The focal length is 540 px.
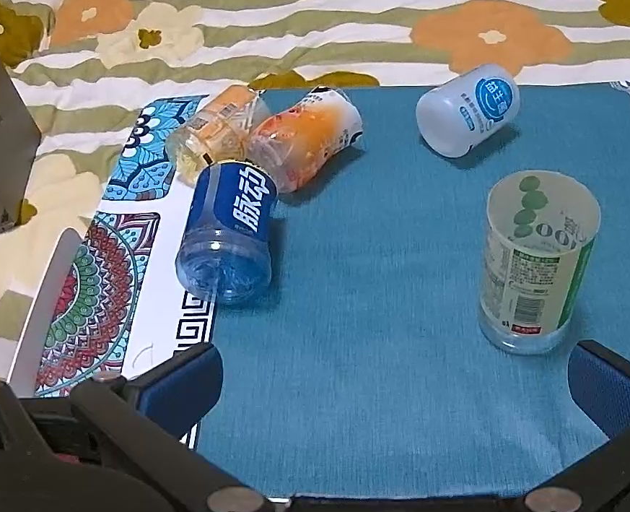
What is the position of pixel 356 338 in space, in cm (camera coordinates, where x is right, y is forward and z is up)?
(2.6, 35.2, -5.4)

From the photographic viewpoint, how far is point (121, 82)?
0.925 meters

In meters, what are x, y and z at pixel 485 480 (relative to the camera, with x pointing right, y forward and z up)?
(0.094, 0.280, -0.131)

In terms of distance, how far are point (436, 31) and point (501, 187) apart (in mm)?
738

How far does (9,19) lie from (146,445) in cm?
141.1

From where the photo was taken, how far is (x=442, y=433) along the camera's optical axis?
0.303m

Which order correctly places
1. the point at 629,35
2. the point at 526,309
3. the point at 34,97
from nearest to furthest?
the point at 526,309 < the point at 629,35 < the point at 34,97

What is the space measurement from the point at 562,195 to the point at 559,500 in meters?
0.254

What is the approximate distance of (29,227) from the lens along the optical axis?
710mm

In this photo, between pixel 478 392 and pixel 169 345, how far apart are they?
209mm

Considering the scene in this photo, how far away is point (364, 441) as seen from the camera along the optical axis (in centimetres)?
30.8

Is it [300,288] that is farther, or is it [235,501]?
[300,288]

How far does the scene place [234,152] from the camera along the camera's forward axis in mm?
420

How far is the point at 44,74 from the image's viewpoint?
0.996 metres

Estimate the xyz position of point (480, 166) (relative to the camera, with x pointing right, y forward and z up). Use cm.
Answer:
(13.9, 43.3, 7.5)

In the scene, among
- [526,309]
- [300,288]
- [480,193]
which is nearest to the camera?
[526,309]

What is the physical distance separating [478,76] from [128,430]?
40.8cm

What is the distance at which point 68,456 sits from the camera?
0.095 m

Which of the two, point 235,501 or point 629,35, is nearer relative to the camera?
point 235,501

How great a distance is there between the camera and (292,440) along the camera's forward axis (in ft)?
1.031

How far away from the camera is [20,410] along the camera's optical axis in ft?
0.279

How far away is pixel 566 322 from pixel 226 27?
934 mm

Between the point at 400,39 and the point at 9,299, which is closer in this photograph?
the point at 9,299
